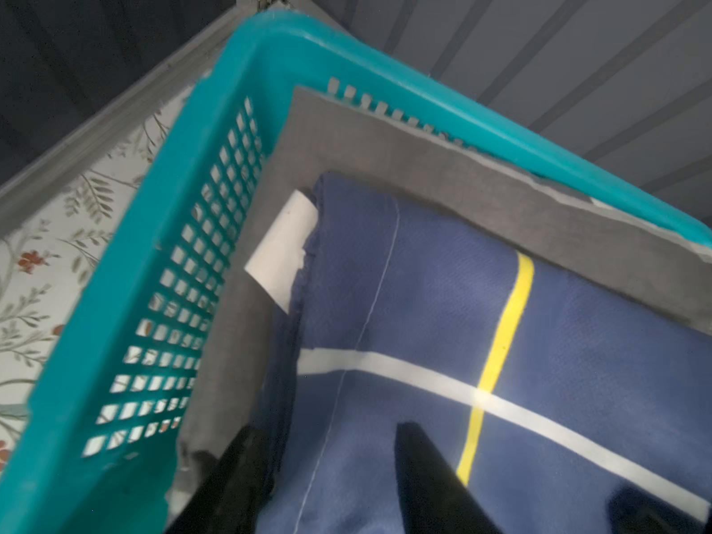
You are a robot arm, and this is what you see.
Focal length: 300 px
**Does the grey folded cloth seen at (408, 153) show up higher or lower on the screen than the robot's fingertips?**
higher

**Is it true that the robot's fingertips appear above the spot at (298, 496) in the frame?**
yes

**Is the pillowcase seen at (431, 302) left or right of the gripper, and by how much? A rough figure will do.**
right 4cm

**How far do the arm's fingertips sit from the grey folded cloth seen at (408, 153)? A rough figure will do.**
about 13cm

